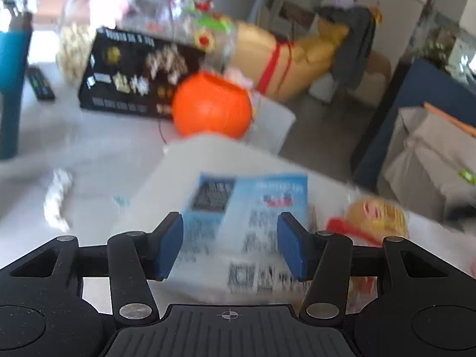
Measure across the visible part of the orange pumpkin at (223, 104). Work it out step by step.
Real size ≈ 14.6 cm
Edge pixels: (172, 102), (251, 106)
Size in pixels = √((251 - 172)² + (106 - 102)²) = 79 px
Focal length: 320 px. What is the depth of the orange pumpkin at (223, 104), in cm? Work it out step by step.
Distance from the camera = focal length · real size / size in pixels = 320 · 14.6 / 79 = 59.1 cm
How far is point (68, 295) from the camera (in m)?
0.061
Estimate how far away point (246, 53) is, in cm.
169.7
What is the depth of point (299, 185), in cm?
23.4
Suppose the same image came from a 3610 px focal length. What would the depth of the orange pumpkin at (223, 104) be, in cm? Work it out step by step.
Distance from the camera = focal length · real size / size in pixels = 3610 · 14.6 / 79 = 667.2 cm
